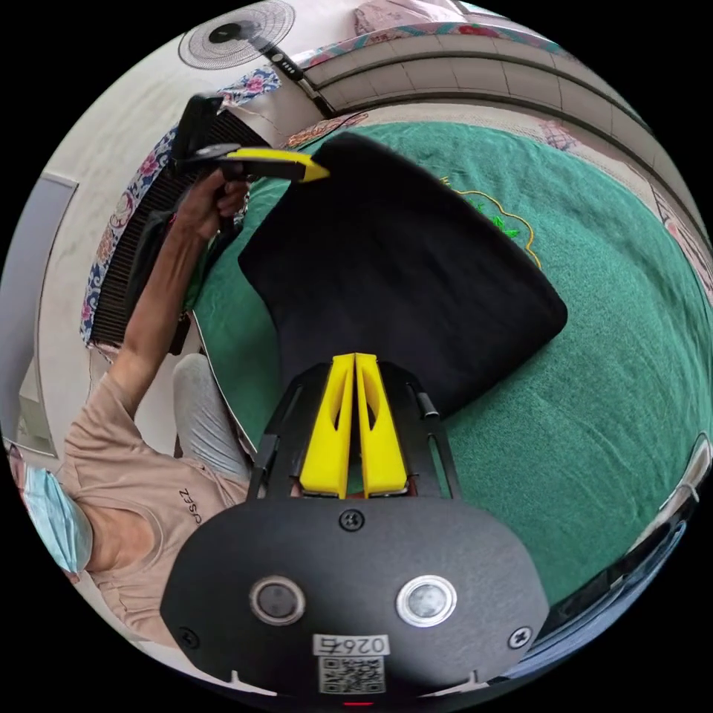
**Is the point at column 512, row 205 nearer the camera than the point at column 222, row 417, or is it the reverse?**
the point at column 512, row 205

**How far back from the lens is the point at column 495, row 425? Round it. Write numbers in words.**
nineteen centimetres

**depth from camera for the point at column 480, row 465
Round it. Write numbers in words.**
nineteen centimetres

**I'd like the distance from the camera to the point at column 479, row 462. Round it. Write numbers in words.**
nineteen centimetres

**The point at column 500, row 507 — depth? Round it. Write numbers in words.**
seventeen centimetres

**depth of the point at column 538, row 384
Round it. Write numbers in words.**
eighteen centimetres

